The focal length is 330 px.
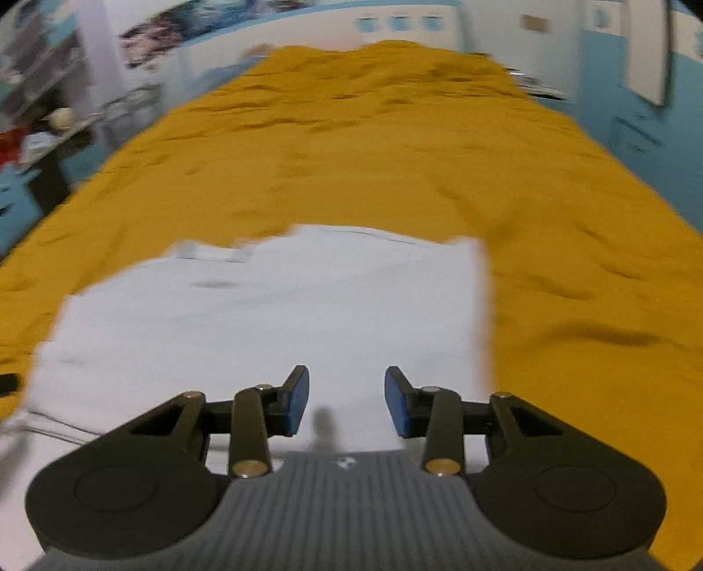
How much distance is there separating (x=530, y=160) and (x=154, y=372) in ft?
2.02

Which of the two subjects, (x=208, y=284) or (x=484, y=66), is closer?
(x=208, y=284)

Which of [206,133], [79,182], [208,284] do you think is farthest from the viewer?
[79,182]

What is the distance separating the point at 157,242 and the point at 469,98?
950mm

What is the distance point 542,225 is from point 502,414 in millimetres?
336

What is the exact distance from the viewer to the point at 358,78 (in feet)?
3.38

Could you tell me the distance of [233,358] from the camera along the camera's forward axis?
0.830ft

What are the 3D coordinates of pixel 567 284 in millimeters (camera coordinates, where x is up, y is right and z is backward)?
(12, 205, -260)

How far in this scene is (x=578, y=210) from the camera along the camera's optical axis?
35.4cm

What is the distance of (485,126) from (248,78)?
1024mm

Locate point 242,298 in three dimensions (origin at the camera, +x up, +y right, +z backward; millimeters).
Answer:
(-1, -105, -311)

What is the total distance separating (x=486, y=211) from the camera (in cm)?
35.7

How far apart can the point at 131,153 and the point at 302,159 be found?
0.70 metres

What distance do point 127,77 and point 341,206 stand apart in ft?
7.33

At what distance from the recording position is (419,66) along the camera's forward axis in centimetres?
99.9

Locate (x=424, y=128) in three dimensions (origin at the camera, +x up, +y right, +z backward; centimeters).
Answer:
(35.6, 15.7, -61.7)

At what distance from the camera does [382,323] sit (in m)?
0.27

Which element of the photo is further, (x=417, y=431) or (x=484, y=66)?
(x=484, y=66)

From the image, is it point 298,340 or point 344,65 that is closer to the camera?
point 298,340

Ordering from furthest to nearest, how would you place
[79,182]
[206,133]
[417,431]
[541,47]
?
1. [79,182]
2. [541,47]
3. [206,133]
4. [417,431]

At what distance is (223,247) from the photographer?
0.39 meters

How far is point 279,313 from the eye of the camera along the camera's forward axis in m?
0.29

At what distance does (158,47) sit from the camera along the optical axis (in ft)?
4.34
